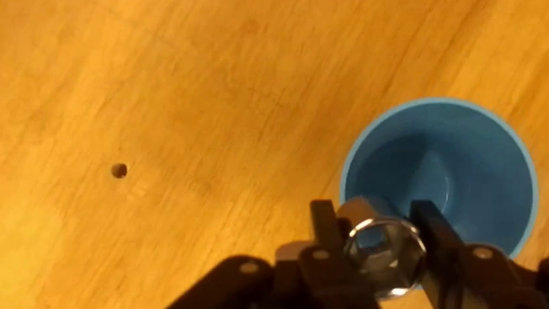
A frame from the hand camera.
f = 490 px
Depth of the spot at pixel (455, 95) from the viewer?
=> Roughly 27.9 cm from the viewpoint.
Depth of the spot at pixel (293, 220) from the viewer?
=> Roughly 28.5 cm from the viewpoint.
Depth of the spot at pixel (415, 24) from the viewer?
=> Roughly 28.4 cm from the viewpoint.
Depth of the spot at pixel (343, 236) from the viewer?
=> Roughly 14.6 cm from the viewpoint.
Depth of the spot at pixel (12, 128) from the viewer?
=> Roughly 30.6 cm from the viewpoint.
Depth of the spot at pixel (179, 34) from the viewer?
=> Roughly 29.8 cm from the viewpoint.
